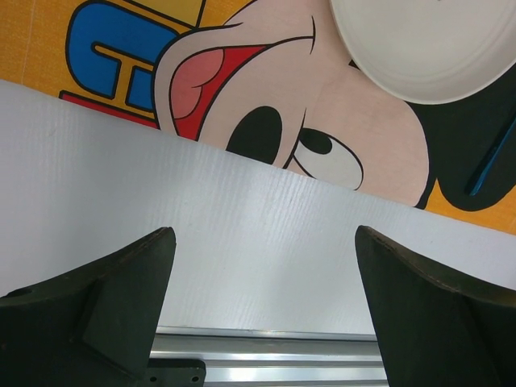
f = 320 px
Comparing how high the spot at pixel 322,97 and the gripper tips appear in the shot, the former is higher.
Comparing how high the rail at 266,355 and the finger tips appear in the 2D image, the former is lower.
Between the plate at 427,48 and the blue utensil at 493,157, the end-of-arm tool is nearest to the plate.
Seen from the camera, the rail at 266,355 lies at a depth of 0.33 m.
